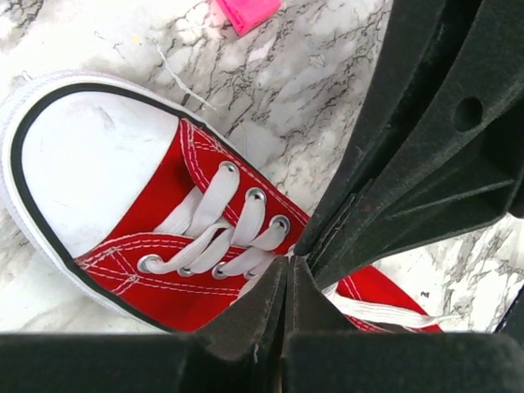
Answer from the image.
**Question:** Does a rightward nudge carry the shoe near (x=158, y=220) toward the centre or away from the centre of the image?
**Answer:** toward the centre

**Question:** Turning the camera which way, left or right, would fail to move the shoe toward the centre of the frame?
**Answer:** right

